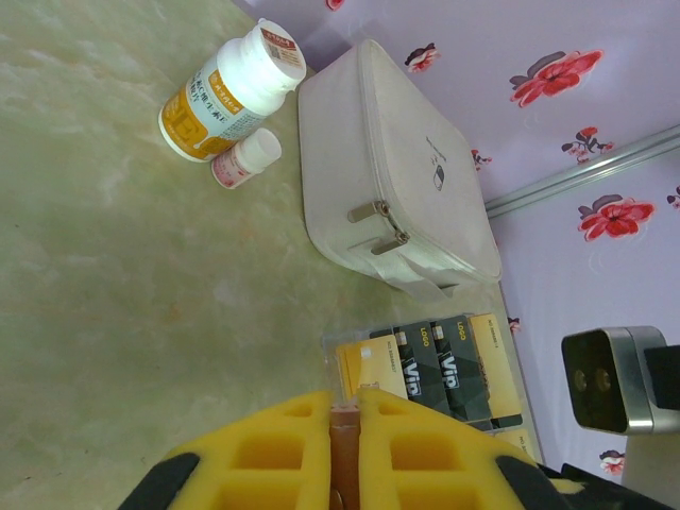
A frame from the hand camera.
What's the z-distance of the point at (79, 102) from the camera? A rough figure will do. about 25cm
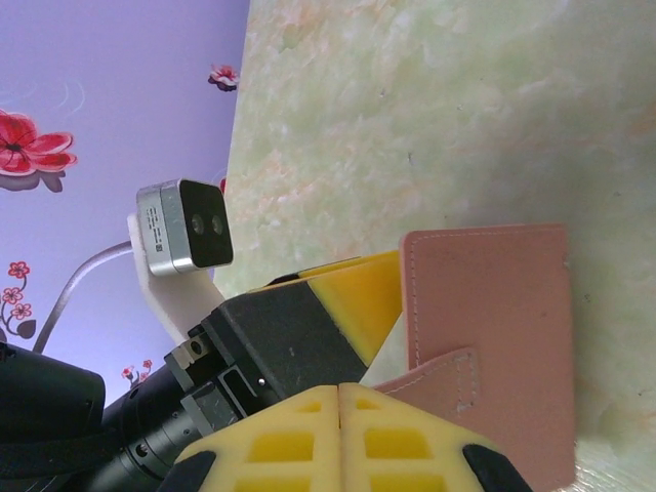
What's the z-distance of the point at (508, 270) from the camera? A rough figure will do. about 15cm
